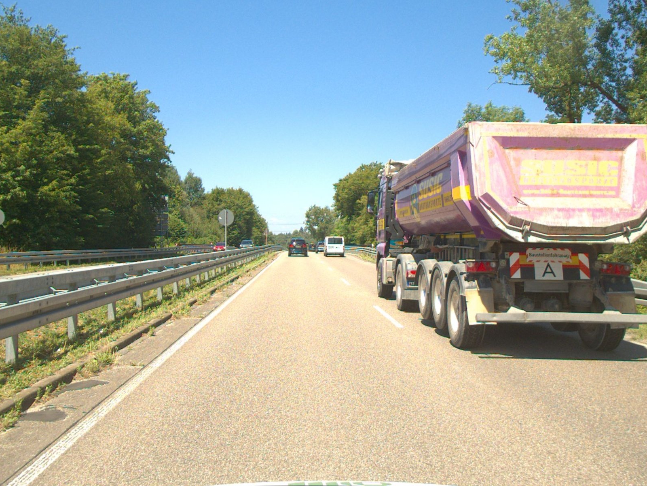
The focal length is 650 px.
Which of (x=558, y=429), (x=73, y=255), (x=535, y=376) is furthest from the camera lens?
(x=73, y=255)

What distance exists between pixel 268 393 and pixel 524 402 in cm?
253

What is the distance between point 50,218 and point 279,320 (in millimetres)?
30489

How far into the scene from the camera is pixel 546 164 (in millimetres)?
7708

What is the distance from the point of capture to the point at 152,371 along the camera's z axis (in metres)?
7.56

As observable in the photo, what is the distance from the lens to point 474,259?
10829mm

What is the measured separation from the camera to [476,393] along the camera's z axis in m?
6.91

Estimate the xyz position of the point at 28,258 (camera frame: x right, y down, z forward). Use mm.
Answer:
(-14556, 749, 31808)

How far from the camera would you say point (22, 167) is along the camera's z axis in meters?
35.7

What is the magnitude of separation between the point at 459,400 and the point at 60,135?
39672 mm

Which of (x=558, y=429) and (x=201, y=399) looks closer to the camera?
(x=558, y=429)

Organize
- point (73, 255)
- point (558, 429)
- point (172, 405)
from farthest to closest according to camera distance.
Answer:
1. point (73, 255)
2. point (172, 405)
3. point (558, 429)

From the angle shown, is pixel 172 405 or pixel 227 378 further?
pixel 227 378

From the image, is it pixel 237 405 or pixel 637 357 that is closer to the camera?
pixel 237 405

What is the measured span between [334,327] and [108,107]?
42.8 meters

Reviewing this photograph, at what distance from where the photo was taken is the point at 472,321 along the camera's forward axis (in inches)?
361

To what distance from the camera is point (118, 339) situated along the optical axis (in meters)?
9.12

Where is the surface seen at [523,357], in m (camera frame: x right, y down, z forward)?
(2.66, 1.46, 8.78)

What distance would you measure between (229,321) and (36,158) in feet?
100

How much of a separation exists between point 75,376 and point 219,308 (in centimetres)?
774

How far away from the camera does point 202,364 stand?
8.15 meters

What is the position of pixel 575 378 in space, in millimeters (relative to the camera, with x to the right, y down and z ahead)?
(2909, 1490, 7637)

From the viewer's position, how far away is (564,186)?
7.66m
